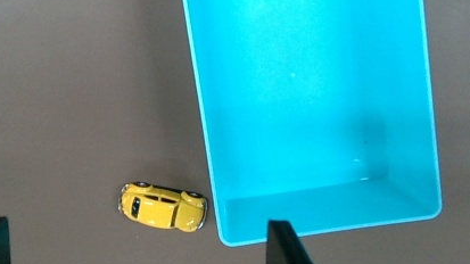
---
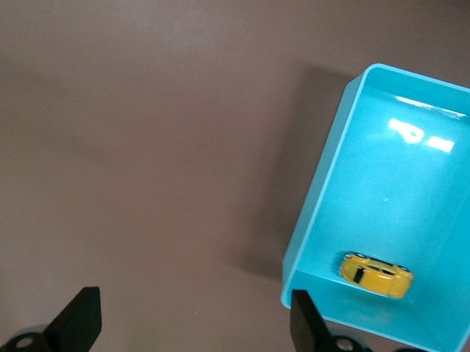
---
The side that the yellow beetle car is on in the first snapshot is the left.
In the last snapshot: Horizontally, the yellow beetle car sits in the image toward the right.
